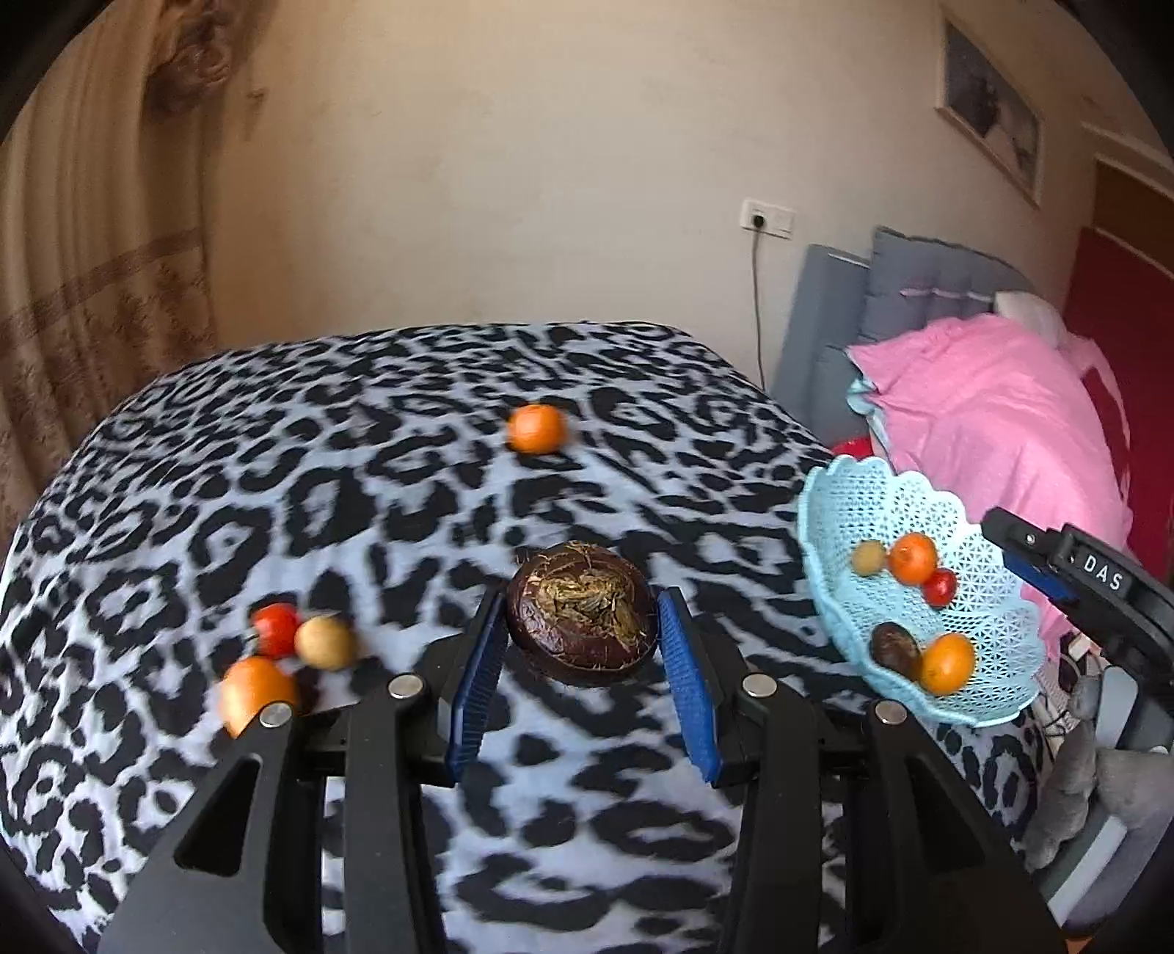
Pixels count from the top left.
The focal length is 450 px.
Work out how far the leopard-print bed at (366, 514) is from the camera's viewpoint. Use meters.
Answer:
about 0.260 meters
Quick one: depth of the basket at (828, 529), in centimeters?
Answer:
about 27.8 centimeters
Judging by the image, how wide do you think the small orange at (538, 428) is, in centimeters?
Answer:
about 4.3 centimeters
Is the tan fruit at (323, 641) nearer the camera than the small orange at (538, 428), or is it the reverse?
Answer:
the tan fruit
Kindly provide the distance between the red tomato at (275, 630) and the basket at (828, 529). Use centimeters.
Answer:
about 33.7 centimeters
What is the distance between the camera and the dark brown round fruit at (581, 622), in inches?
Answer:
about 4.2 inches
